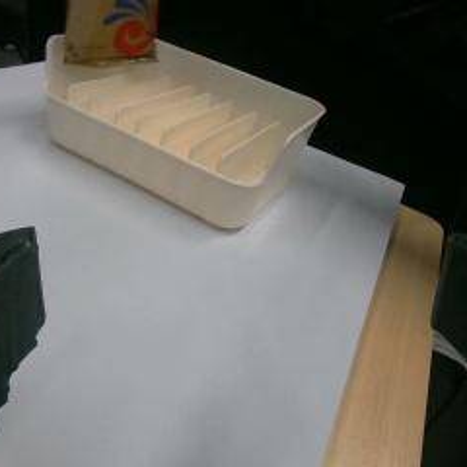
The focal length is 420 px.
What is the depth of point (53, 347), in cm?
22.6
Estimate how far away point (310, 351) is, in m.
0.267
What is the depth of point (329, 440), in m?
0.220
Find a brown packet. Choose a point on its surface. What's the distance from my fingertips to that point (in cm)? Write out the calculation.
Where the fingertips would meet: at (236, 258), depth: about 11.2 cm
Brown packet: at (111, 24), depth: about 37.8 cm
Forward = object depth - fingertip depth = 37.8 - 11.2 = 26.6 cm
Right of the fingertips: about -8.7 cm
Down from the fingertips: about -19.5 cm
Straight-line distance = sqrt(forward^2 + right^2 + down^2) = sqrt(26.6^2 + (-8.7)^2 + (-19.5)^2) = 34.1 cm
